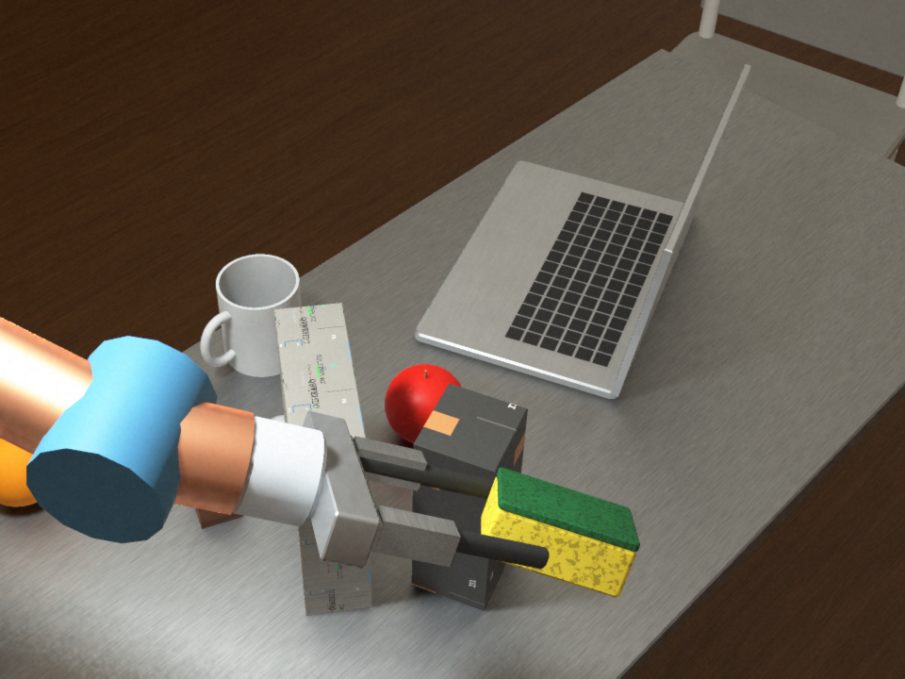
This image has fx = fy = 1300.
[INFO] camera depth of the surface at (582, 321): 1.4 m
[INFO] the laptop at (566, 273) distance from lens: 1.4 m
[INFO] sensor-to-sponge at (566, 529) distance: 0.8 m
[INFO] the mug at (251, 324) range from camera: 1.3 m
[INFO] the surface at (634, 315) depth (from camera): 1.4 m
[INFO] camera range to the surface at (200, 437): 0.8 m
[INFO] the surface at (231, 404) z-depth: 1.3 m
